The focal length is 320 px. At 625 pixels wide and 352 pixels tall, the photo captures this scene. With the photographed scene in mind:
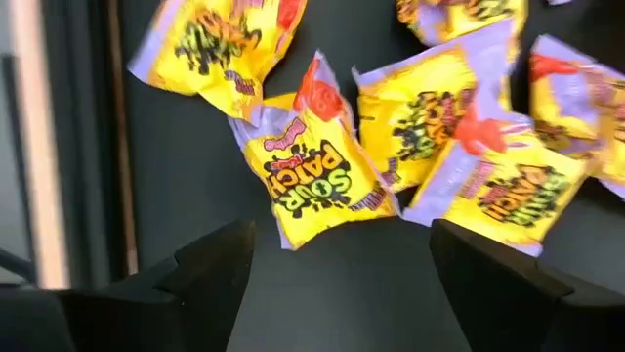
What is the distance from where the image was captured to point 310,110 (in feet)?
0.460

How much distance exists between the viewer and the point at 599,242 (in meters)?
0.184

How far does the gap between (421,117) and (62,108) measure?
16.7 cm

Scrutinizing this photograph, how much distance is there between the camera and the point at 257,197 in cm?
16.9

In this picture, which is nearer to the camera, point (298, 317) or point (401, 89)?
point (401, 89)

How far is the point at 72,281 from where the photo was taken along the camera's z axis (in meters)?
0.150

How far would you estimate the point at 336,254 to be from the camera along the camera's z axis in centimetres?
17.5

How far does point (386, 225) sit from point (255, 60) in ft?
0.355

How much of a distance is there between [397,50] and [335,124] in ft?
0.198

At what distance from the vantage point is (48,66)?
0.464ft

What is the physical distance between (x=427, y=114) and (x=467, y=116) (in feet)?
0.060

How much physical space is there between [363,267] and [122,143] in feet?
0.470

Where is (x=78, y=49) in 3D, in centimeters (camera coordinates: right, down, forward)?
(-10.8, -5.9, 14.2)

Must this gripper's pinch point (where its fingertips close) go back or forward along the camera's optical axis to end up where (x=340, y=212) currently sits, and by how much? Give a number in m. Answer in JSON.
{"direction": "forward", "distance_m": 0.041}

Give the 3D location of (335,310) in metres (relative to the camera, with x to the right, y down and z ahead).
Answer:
(0.011, 0.075, 0.179)

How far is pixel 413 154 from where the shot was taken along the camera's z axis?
0.154 m

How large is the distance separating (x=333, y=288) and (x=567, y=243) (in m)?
0.140

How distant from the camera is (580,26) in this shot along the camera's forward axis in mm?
168

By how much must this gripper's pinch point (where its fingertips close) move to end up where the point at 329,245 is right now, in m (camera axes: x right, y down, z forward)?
(-0.002, 0.018, 0.065)

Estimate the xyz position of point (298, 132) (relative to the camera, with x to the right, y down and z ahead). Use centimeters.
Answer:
(-0.8, -2.1, 14.2)

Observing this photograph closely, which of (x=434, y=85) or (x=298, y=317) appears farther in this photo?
(x=298, y=317)

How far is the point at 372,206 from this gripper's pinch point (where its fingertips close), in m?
0.040

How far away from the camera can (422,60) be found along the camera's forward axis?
0.496ft

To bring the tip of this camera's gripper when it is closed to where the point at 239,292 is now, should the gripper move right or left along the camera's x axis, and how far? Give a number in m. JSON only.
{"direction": "left", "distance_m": 0.032}
